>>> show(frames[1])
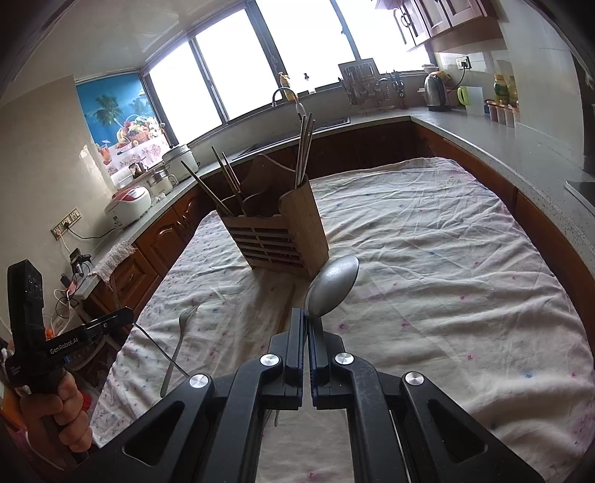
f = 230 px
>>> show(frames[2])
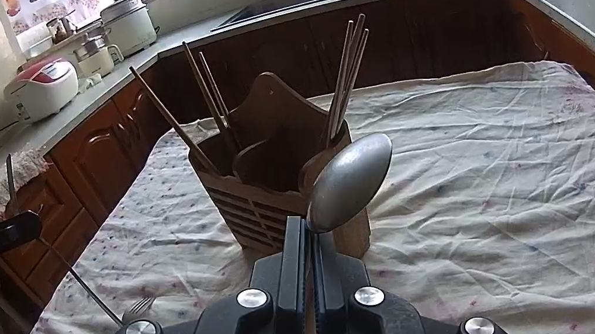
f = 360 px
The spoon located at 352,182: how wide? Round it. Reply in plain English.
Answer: Roughly 0.02 meters.
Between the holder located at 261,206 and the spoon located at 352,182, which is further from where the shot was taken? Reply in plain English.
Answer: the holder
